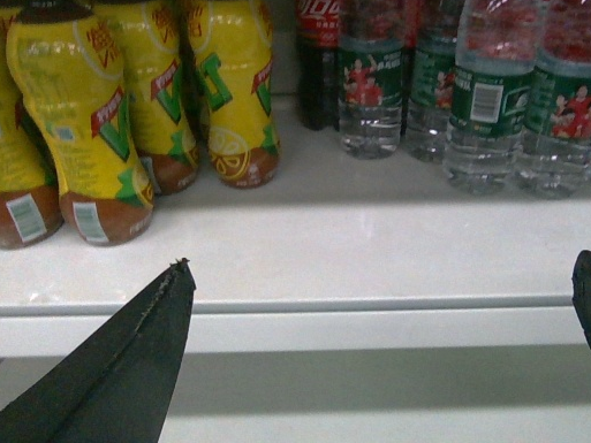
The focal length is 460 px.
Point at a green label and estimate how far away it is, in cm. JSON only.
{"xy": [487, 106], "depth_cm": 37.6}
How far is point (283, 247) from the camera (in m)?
0.363
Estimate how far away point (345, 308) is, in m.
0.319
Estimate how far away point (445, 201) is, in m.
0.417
